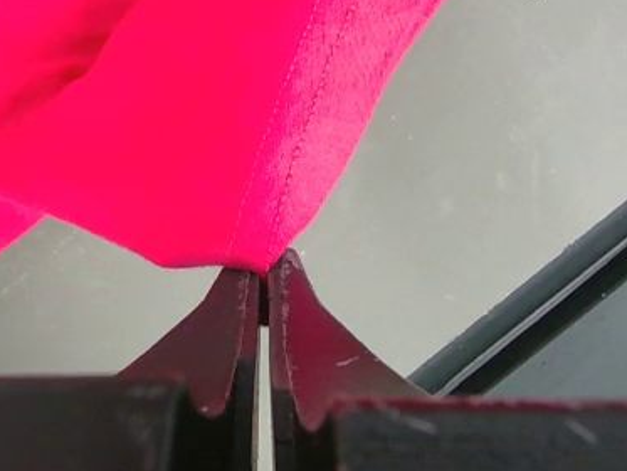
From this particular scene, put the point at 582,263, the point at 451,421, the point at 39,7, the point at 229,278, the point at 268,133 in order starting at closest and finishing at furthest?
the point at 451,421 < the point at 229,278 < the point at 268,133 < the point at 39,7 < the point at 582,263

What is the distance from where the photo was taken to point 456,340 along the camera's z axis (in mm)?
326

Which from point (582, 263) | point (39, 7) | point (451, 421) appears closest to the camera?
point (451, 421)

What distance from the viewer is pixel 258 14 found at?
145mm

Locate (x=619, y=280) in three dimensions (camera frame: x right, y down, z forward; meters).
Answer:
(0.153, 0.022, 0.344)

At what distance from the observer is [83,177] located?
0.15 m

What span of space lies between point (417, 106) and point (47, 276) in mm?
157

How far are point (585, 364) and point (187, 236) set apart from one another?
275 mm

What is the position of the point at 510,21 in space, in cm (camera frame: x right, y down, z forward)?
(7.7, -8.4, 25.7)

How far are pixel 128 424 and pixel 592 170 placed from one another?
0.30 m

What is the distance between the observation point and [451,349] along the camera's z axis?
0.33 m

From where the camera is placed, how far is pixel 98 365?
265 millimetres

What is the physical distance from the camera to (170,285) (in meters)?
0.26

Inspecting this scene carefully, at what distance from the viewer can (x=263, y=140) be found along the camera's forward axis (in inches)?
5.70

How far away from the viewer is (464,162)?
0.28 m

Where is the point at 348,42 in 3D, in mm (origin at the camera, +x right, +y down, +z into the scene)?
(8, -44, 147)

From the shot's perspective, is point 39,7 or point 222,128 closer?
point 222,128

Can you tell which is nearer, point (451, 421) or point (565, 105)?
point (451, 421)

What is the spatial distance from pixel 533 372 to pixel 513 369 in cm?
1.2

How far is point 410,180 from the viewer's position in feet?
0.90

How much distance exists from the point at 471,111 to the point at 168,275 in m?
0.14
